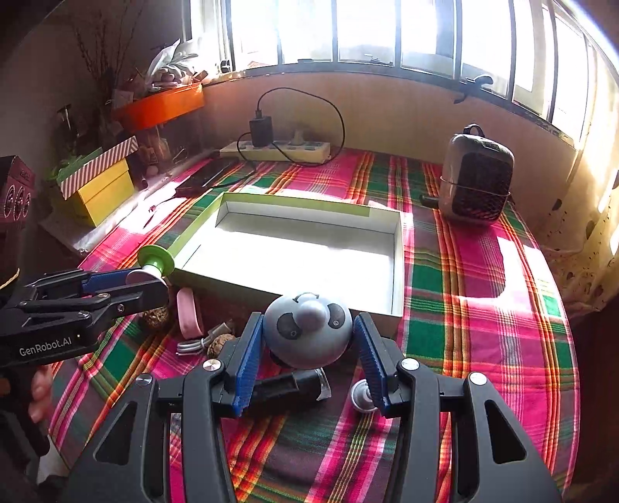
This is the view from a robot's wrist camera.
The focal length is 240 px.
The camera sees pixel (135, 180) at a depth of 47.2 centimeters.
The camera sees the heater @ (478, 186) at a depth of 25.7 centimeters.
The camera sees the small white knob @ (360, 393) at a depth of 14.7 centimeters.
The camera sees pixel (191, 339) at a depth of 19.1 centimeters.
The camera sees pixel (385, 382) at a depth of 7.0 centimeters.
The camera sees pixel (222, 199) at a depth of 31.5 centimeters.
